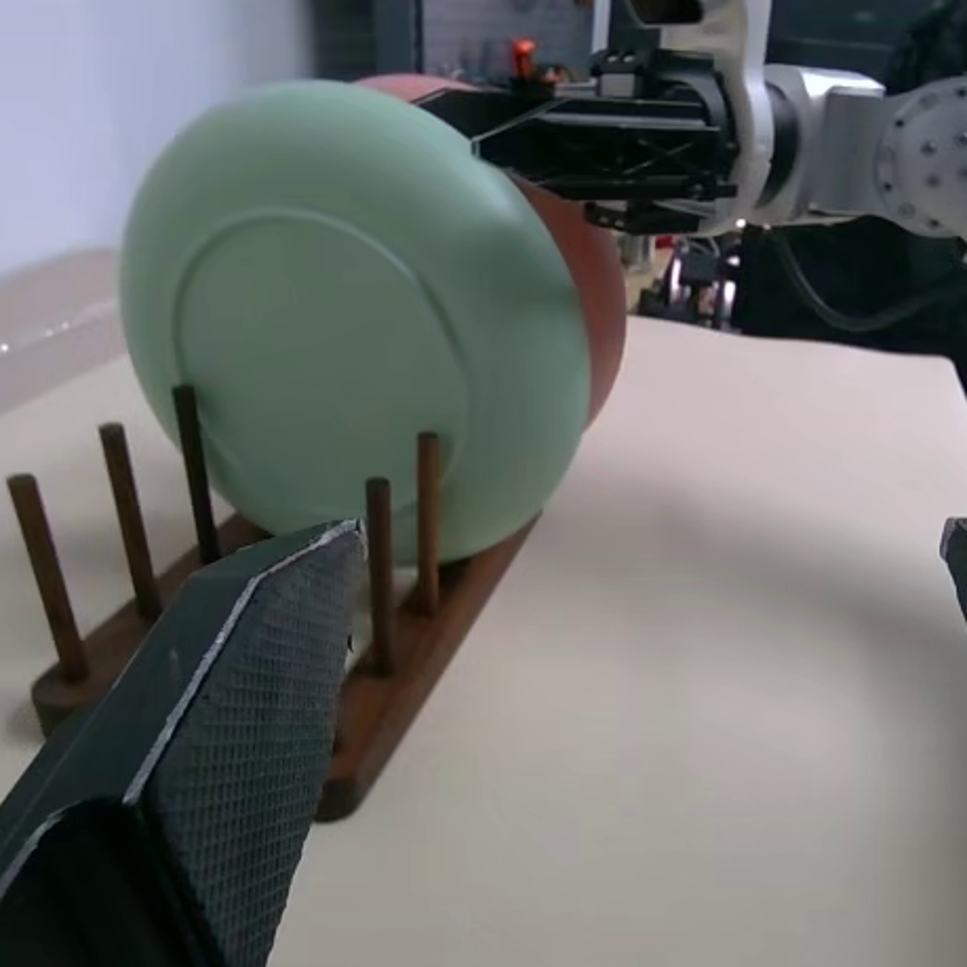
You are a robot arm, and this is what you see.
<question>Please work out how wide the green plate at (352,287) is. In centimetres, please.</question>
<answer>18.1</answer>
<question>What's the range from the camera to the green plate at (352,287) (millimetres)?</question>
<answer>279</answer>
